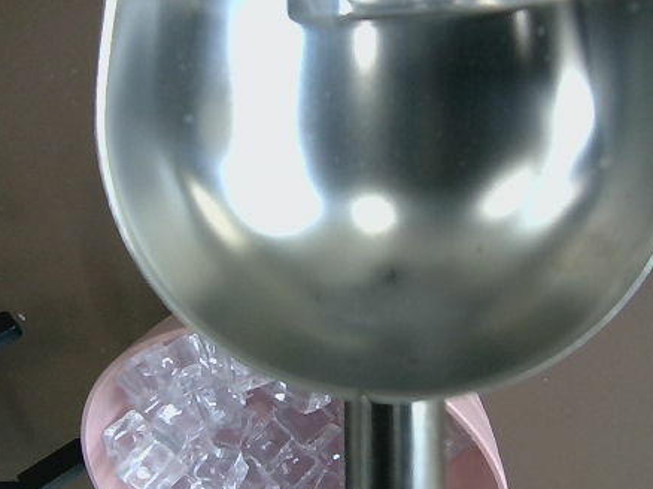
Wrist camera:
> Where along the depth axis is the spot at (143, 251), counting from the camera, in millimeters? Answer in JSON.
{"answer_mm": 116}
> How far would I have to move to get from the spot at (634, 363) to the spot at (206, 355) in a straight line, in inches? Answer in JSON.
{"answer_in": 8.4}
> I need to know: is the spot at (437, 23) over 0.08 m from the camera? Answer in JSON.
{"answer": true}
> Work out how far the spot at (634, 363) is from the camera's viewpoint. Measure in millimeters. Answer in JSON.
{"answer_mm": 346}
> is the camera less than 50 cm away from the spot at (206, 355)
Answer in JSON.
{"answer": true}
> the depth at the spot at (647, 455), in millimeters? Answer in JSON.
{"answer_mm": 375}
